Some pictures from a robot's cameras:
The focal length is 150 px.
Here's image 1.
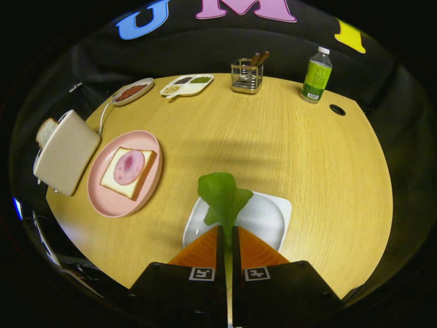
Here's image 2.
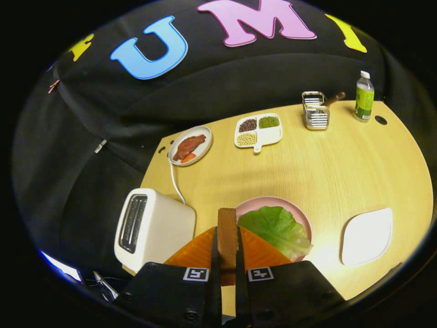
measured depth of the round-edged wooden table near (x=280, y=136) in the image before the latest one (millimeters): 281
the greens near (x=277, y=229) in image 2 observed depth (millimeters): 243
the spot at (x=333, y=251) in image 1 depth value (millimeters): 144
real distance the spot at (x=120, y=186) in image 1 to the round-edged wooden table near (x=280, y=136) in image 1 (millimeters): 333
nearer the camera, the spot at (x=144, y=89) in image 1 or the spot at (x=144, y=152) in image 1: spot at (x=144, y=152) in image 1
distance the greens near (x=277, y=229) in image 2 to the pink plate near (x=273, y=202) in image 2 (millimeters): 71
